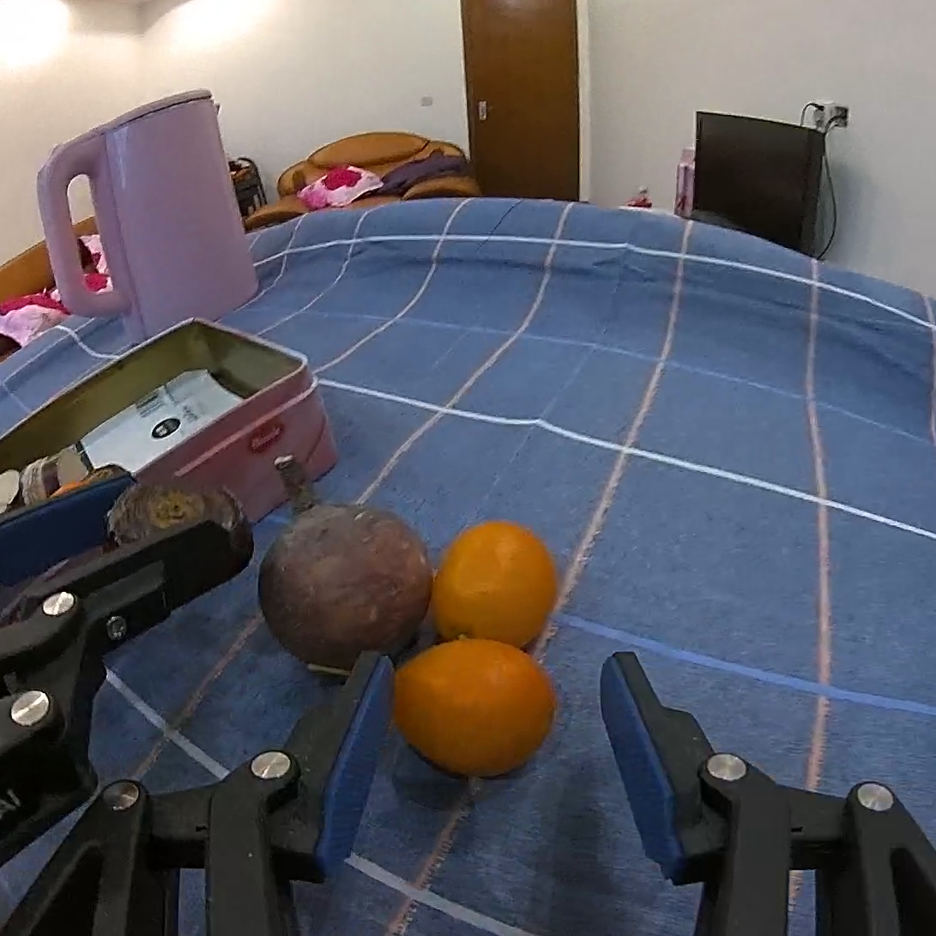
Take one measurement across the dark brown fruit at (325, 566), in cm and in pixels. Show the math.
Actual size ≈ 4.7 cm
Edge pixels: (265, 556), (432, 584)
Size in pixels = √((432 - 265)² + (584 - 556)²) = 169 px
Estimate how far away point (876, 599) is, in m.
0.155
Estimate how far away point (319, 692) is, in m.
0.145
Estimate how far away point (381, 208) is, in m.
0.392
